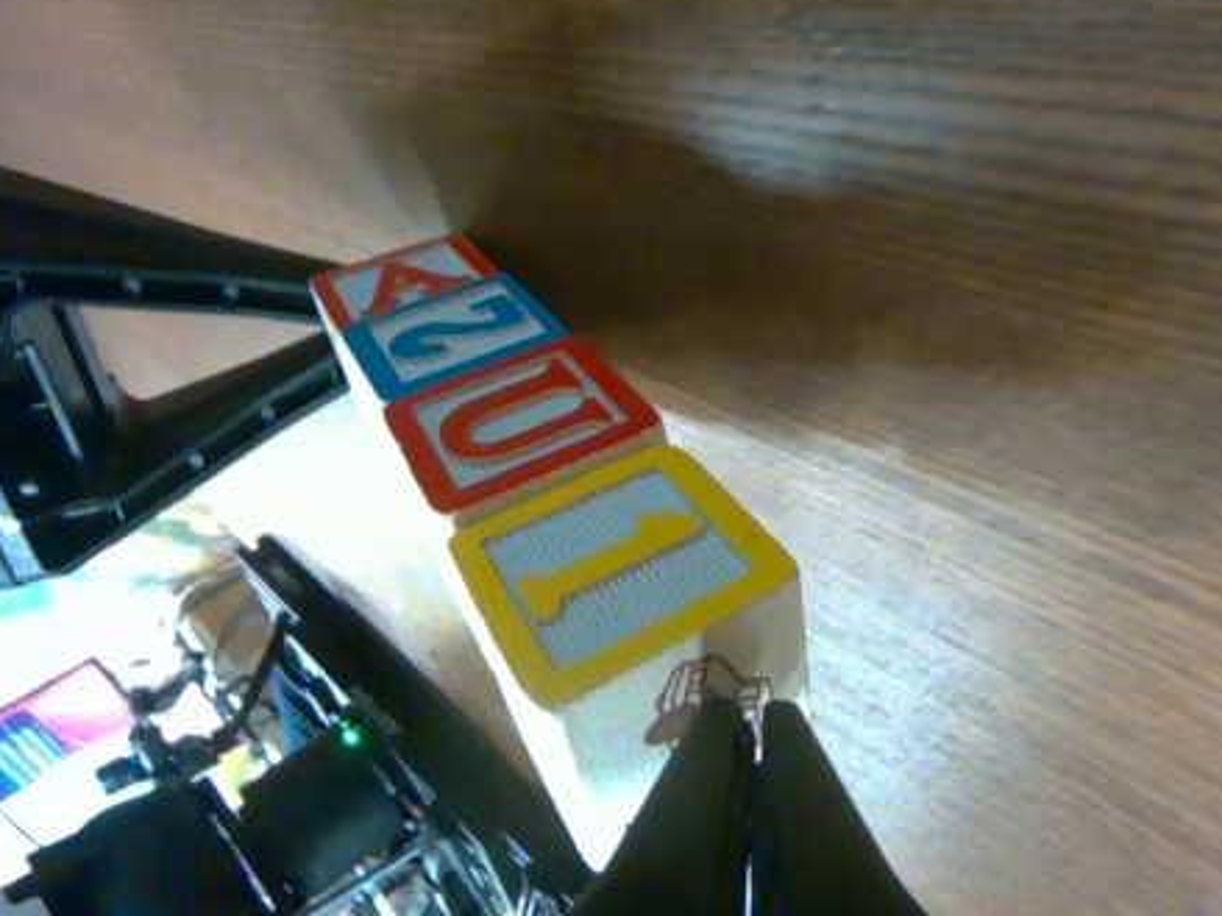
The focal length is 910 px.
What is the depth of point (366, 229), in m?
0.214
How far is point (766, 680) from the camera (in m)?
0.097
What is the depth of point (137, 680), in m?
2.157
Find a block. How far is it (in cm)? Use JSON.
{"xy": [533, 419], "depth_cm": 11.6}
